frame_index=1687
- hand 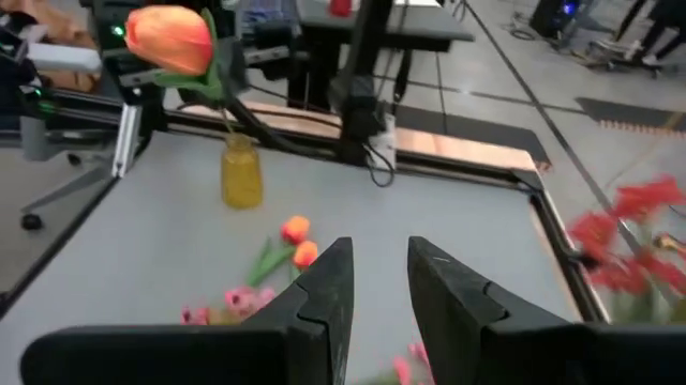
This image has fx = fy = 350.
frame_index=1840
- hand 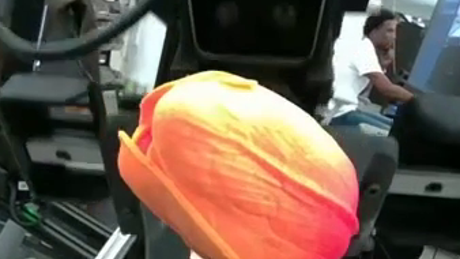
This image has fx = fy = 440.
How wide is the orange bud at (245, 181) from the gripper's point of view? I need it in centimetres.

3.3 centimeters

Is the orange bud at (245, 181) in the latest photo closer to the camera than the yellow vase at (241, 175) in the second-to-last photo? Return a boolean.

true

